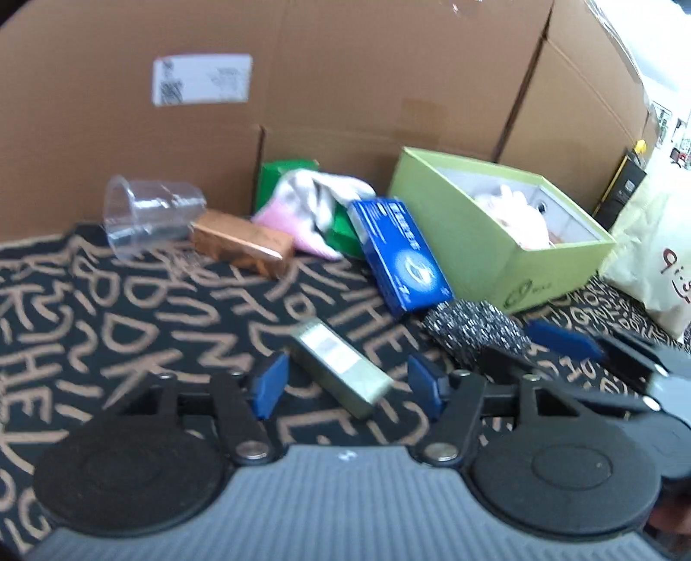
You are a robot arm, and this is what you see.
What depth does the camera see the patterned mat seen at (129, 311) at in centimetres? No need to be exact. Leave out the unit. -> 18
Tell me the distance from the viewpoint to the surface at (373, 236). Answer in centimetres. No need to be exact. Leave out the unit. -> 25
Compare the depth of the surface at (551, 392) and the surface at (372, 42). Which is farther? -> surface at (372, 42)
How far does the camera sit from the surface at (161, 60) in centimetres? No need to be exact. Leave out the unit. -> 17
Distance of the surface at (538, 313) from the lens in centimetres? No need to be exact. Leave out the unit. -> 30
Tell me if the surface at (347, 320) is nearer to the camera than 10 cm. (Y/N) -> N
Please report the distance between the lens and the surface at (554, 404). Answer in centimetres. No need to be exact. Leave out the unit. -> 7
